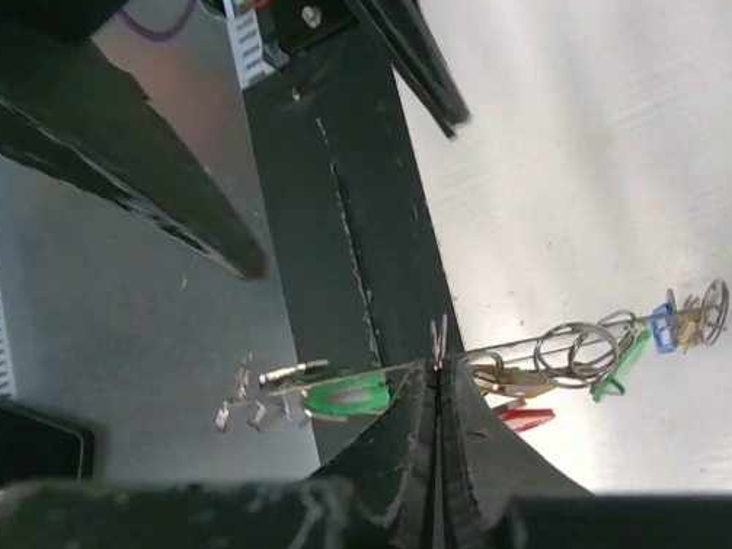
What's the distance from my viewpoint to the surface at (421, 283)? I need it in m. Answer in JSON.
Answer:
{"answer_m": 0.411}
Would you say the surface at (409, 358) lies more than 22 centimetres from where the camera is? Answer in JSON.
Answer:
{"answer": true}
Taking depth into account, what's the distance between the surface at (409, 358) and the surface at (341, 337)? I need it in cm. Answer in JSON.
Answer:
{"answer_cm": 5.5}
